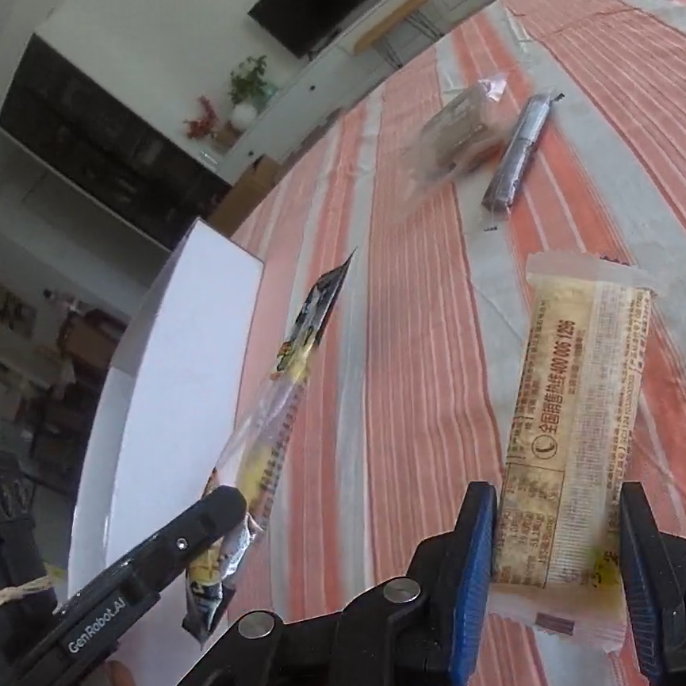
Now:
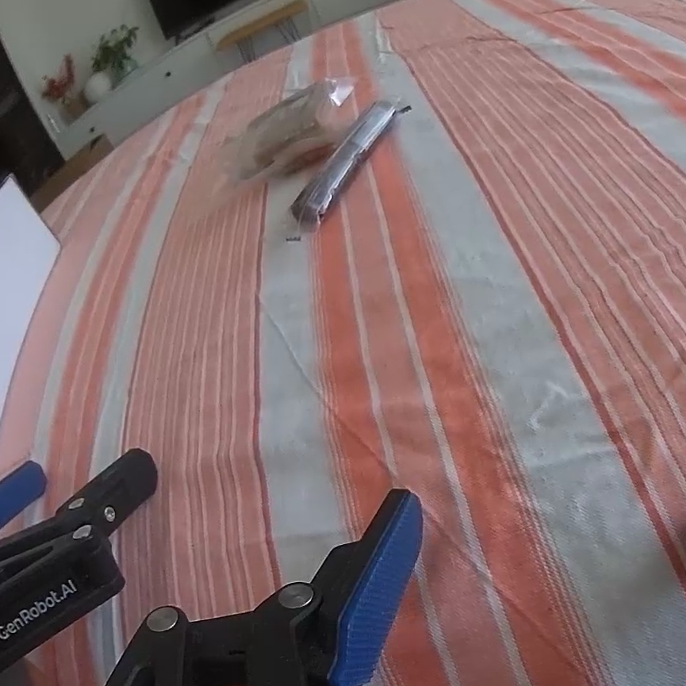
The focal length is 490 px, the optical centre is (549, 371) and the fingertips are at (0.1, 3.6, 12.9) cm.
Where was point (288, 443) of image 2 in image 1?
[513, 391]
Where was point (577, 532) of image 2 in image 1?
out of view
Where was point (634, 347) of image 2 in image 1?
out of view
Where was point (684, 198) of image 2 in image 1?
out of view
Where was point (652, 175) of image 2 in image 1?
out of view
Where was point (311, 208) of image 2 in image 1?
[500, 201]
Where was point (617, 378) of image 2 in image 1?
out of view
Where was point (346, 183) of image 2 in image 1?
[525, 174]
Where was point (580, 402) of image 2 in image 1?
out of view
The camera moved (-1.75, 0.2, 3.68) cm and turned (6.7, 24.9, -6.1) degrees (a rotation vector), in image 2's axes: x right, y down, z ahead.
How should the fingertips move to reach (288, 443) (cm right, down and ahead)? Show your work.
In image 1: (513, 391)
Lens distortion: too large to triangulate
Depth by eye: about 14.4 cm
Right of the camera: about -8.6 cm
Down from the camera: about 2.4 cm
Offset = (right, down, depth) - fingertips = (-8.6, 2.4, 14.4) - (0.1, 3.6, 12.9) = (-8.7, -1.2, 1.5) cm
Between the fingers? no
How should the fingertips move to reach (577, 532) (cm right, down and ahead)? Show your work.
In image 1: out of view, so can't triangulate
Depth by eye: about 12.1 cm
Right of the camera = (x - centre x) * depth / focal length = (577 - 549) * 12.1 / 490 = 0.7 cm
Down from the camera = (y - centre y) * depth / focal length = (532 - 371) * 12.1 / 490 = 4.0 cm
Offset = (right, down, depth) - fingertips = (0.7, 4.0, 12.1) - (0.1, 3.6, 12.9) = (0.6, 0.4, -0.8) cm
Between the fingers? yes
